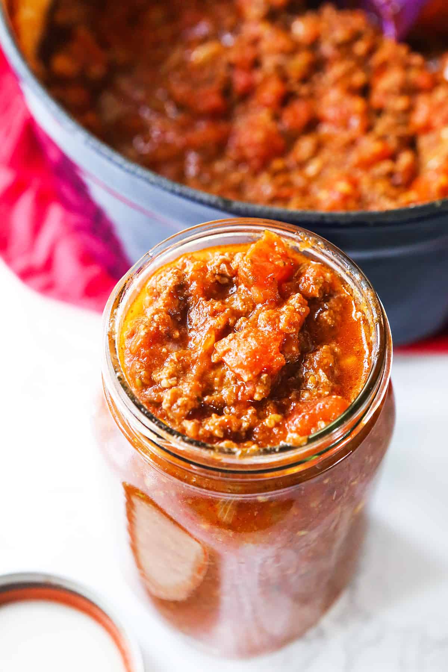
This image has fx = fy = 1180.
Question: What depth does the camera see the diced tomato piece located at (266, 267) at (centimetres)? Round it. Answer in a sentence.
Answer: The z-distance from the camera to the diced tomato piece located at (266, 267) is 36cm.

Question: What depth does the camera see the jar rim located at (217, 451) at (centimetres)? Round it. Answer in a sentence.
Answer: The range from the camera to the jar rim located at (217, 451) is 33cm.

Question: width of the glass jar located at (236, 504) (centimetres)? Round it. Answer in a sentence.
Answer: The estimated width of the glass jar located at (236, 504) is 8cm.

